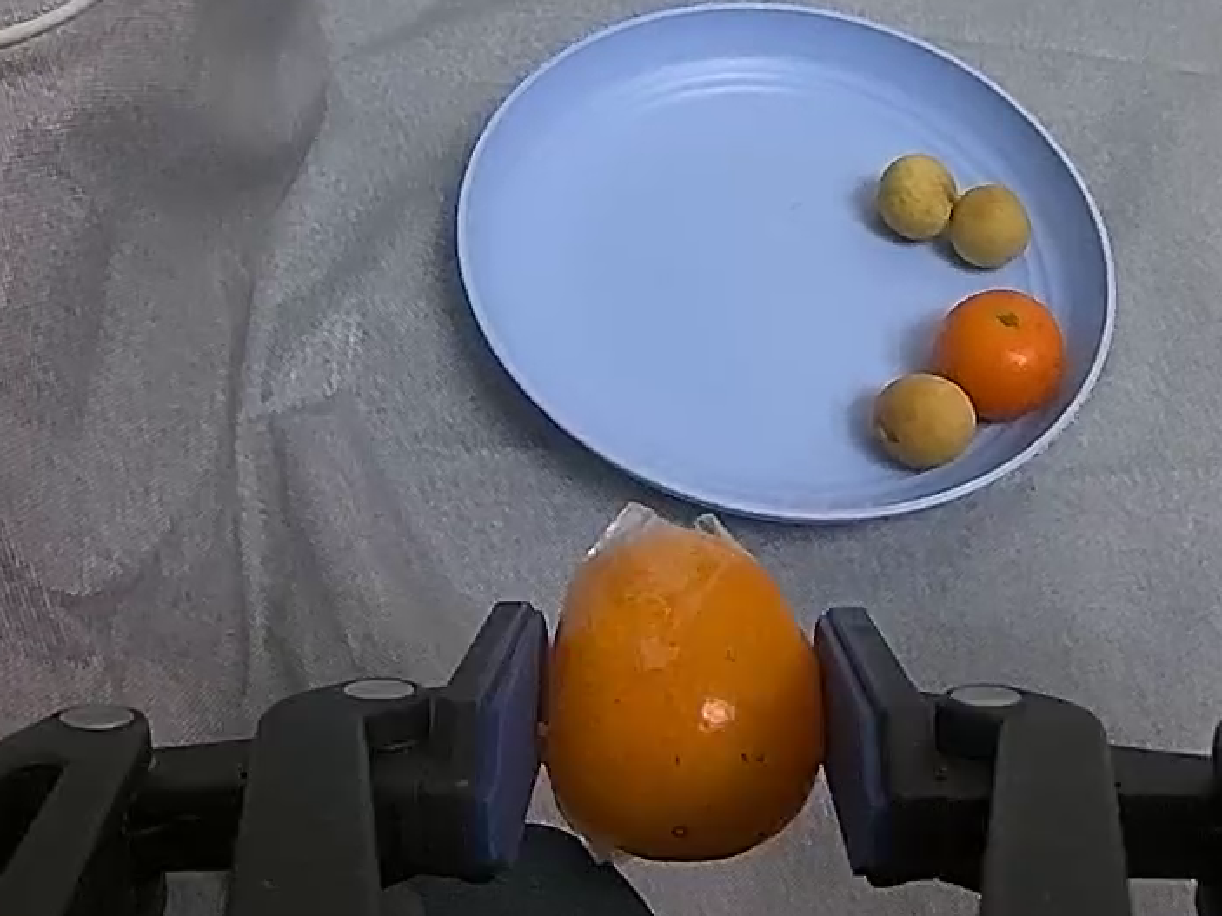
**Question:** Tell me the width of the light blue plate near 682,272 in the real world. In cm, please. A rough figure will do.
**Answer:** 20 centimeters

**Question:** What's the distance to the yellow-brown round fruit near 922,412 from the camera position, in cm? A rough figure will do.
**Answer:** 35 centimeters

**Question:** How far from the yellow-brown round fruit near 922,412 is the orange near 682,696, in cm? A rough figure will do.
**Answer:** 23 centimeters

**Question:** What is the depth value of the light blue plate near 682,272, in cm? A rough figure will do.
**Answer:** 40 centimeters

